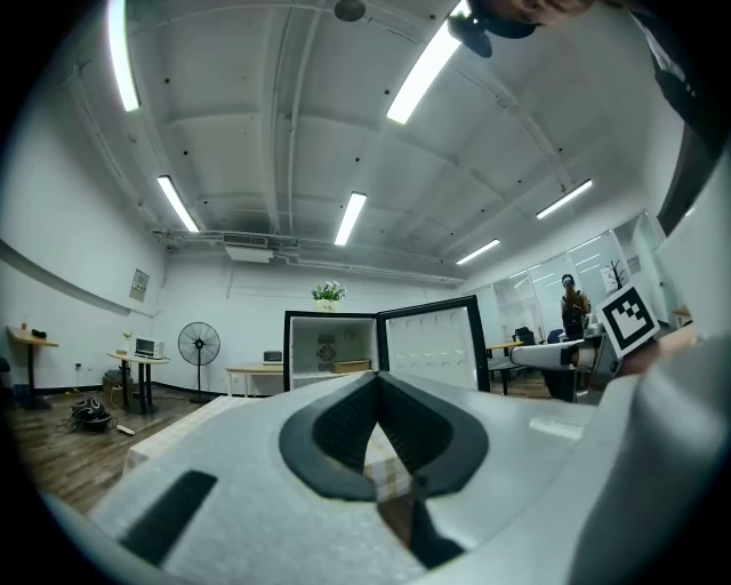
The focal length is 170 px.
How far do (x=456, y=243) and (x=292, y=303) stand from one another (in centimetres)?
446.9

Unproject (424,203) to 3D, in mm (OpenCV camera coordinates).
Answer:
(1169, -1820, 3276)

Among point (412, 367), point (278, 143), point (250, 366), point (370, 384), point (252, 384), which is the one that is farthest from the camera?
point (252, 384)

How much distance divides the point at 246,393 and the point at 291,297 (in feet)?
7.366

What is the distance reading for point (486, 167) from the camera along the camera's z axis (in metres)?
2.341

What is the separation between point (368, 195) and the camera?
3009 millimetres

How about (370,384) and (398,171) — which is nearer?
(370,384)

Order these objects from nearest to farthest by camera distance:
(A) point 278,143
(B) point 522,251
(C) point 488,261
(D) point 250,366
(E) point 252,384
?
(A) point 278,143 < (D) point 250,366 < (E) point 252,384 < (B) point 522,251 < (C) point 488,261

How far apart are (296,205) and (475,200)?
146.02 inches

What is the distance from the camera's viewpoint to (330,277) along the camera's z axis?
4.065m

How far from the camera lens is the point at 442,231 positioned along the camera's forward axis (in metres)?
4.153

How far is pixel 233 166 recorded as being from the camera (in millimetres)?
1826

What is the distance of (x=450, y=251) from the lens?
4.888 m

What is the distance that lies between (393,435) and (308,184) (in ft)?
10.831

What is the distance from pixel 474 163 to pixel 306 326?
3541 millimetres

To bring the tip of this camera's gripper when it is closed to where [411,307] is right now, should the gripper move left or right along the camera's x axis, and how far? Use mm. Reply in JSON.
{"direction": "right", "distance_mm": 174}

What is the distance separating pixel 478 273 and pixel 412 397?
5.815 m

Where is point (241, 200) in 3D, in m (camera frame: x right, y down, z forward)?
(-2.244, -1.613, 2.450)

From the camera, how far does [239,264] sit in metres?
3.420

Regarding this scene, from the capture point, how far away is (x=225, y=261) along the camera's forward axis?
331.5 centimetres

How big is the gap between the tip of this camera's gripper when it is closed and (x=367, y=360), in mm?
737

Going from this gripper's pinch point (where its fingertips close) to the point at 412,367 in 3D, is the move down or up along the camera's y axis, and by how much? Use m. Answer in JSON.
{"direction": "down", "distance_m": 0.251}

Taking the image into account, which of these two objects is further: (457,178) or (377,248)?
(377,248)

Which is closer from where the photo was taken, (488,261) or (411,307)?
(411,307)

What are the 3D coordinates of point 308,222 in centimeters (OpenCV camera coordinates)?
(-126.4, -147.7, 343.7)

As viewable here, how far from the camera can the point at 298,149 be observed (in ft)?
6.373

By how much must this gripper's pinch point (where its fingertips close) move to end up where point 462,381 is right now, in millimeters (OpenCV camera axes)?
(331, 272, 428)
